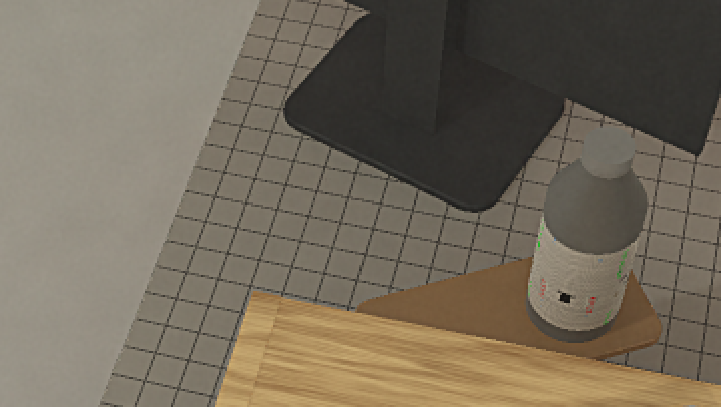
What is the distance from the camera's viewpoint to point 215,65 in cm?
248.0

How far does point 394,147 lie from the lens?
55.81 inches

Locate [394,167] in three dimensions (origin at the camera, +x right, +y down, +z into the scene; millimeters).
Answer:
(30, -32, 1403)

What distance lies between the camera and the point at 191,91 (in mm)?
2444

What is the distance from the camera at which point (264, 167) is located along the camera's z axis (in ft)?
4.63

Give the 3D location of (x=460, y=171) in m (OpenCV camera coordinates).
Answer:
(0.088, -0.028, 1.402)

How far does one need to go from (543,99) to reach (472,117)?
2.70 inches

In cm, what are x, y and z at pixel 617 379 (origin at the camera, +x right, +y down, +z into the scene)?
(12.5, 8.7, 77.7)

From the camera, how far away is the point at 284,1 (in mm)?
1547

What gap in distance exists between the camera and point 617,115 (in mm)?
1321

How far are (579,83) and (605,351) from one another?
0.33 m

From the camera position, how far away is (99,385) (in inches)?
82.55

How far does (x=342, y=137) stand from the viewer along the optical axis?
142.4cm

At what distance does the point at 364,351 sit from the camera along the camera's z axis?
78.3 cm
